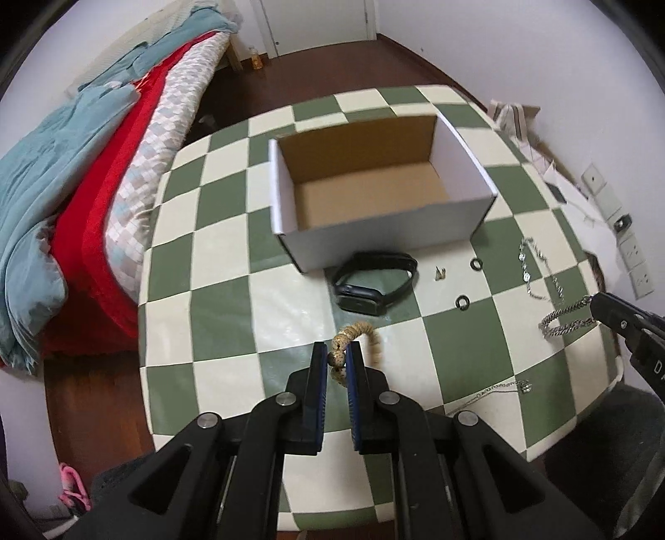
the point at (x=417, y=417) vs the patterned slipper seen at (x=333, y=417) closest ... not found
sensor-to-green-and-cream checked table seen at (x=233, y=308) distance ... 238mm
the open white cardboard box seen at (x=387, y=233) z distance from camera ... 198mm
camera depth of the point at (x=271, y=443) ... 57mm
